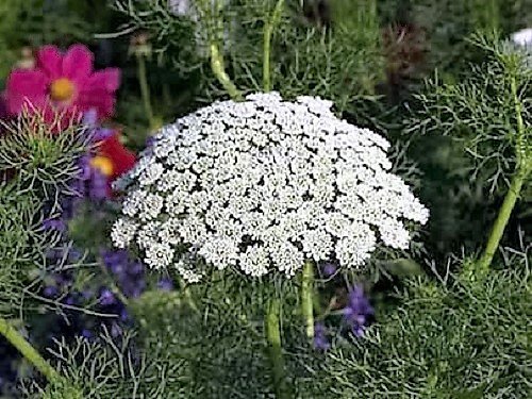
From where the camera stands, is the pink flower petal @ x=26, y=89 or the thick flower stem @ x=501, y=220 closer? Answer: The thick flower stem.
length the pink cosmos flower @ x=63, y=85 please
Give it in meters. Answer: ~0.062 meters.
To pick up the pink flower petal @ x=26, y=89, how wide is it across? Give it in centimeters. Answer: ~2.4 centimeters.
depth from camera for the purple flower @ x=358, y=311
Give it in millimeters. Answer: ~983 millimeters.
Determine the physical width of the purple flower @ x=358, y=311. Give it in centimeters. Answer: ~1.4 centimeters.
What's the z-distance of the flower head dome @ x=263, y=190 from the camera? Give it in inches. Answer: ~30.5 inches.
